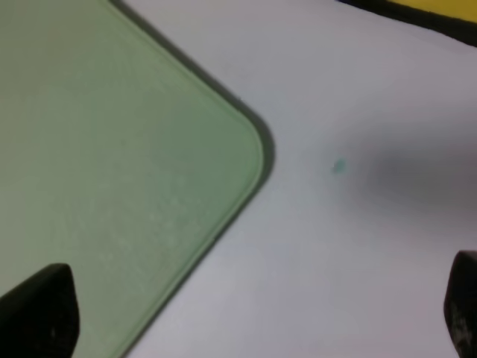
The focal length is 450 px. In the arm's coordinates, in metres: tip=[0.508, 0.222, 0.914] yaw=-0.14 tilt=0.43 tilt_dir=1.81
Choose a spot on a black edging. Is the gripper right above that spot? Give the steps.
Black edging: at (463, 30)
Going straight down, the gripper lands at: (292, 222)
Offset right in the image ≈ 0.105 m
Offset up in the image ≈ 0.121 m
Image right, in the arm's axes = (cos(yaw), sin(yaw)) = (cos(-0.14), sin(-0.14)) = (0.990, -0.140)
Image up, in the arm's axes = (-sin(yaw), cos(yaw)) = (0.140, 0.990)
Move = offset right · image right + offset up · image up = 0.105 · (0.990, -0.140) + 0.121 · (0.140, 0.990) = (0.121, 0.105) m
New position = tip + move = (0.508, 0.222) + (0.121, 0.105) = (0.629, 0.327) m
Distance to move = √(0.121² + 0.105²) = 0.160 m
Lined up (within 0.02 m)? 0.160 ≥ 0.02, so no
